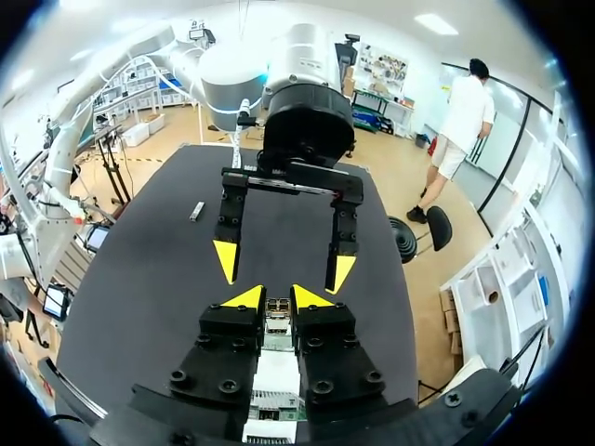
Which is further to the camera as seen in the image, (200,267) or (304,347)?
(200,267)

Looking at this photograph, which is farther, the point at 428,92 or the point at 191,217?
the point at 428,92

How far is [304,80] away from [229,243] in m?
0.17

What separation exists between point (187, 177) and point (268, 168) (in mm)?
408

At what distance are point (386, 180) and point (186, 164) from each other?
211.9 cm

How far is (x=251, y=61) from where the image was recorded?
20.7cm

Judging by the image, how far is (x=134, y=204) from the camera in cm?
40.0

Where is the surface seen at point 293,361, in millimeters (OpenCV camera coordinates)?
(12, 206, 223)

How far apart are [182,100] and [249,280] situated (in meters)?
4.61

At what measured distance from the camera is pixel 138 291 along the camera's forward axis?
26.2 cm

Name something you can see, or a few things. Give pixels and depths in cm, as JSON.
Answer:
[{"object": "module", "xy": [276, 311], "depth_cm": 11.6}]

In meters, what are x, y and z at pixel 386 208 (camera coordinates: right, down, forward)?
(0.956, -0.078, 1.686)

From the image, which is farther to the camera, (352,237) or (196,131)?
(196,131)

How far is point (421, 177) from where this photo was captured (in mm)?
2286

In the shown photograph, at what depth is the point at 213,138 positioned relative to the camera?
91.41 inches

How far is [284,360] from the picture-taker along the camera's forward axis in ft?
0.73

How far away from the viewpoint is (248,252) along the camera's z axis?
1.173 ft

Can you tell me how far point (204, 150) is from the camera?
1.955 ft
